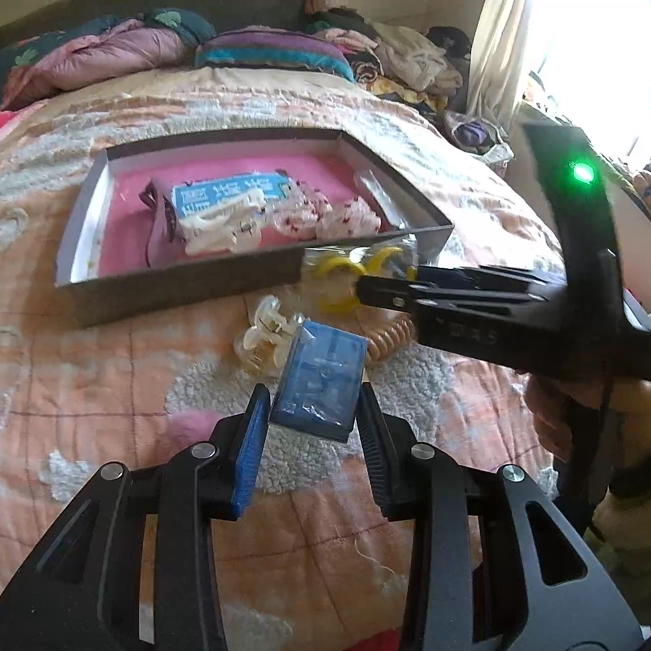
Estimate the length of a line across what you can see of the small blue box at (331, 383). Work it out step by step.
Real size ~ 3.0 cm
Opposite edges: (283, 369), (359, 392)
Size in the image = sqrt((359 - 283)**2 + (392 - 369)**2) = 79 px
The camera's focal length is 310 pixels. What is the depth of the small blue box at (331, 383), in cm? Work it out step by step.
Distance from the camera = focal length * real size / size in the image = 310 * 3.0 / 79 = 11.8 cm
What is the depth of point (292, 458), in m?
0.150
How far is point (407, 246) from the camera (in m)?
0.205
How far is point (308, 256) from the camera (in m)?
0.190
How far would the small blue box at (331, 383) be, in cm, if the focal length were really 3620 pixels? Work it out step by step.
Distance from the camera = focal length * real size / size in the image = 3620 * 3.0 / 79 = 137.5 cm
